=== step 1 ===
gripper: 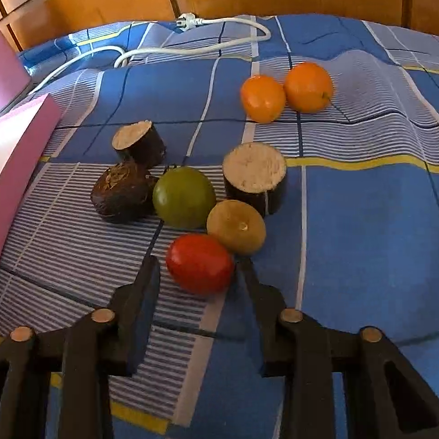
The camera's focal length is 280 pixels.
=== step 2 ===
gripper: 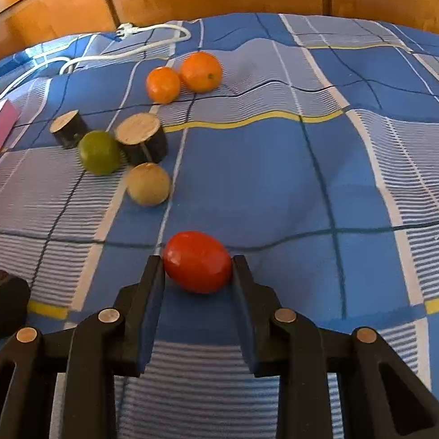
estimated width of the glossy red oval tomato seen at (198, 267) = 2.9cm.
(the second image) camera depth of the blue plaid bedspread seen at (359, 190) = 14.1cm.
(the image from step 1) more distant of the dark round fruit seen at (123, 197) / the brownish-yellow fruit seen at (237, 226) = The dark round fruit.
